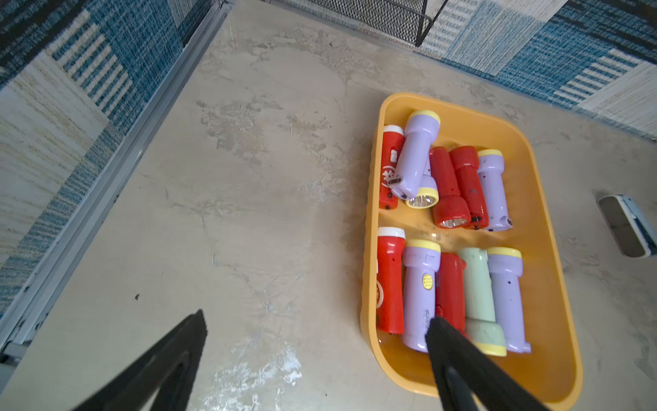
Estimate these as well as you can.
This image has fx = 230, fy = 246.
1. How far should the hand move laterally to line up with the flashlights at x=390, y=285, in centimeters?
right 8.6
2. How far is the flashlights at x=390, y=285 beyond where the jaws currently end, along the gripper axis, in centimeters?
14.0
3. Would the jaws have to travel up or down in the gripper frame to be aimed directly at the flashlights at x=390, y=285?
down
